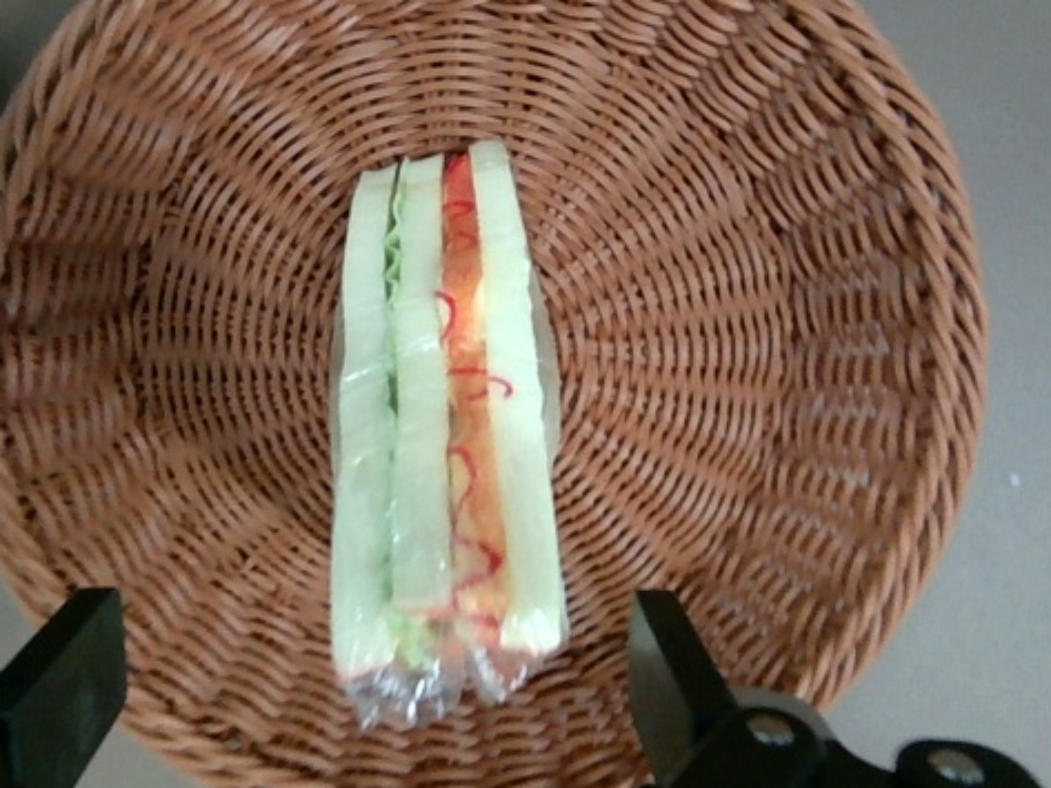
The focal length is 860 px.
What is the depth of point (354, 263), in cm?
23.9
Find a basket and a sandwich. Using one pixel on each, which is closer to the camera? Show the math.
Basket: pixel (776, 227), depth ≈ 28.0 cm
Sandwich: pixel (447, 427), depth ≈ 20.1 cm
Comparison: 20.1 < 28.0
Closer: sandwich
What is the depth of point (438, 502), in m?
0.19
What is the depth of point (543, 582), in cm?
18.0
